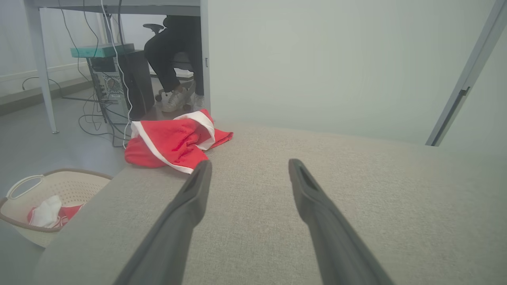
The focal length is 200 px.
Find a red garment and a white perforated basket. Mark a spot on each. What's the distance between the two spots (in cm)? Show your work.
Red garment: at (168, 143), depth ≈ 35.1 cm
White perforated basket: at (74, 184), depth ≈ 69.7 cm
Offset in the image plane ≈ 52.8 cm
Depth offset = 69.7 − 35.1 = 34.6 cm
Distance = √(offset in the image plane² + depth offset²) = √(52.8² + 34.6²) = 63.1 cm
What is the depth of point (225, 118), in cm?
93.7
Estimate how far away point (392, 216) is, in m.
0.282
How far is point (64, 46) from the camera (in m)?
2.014
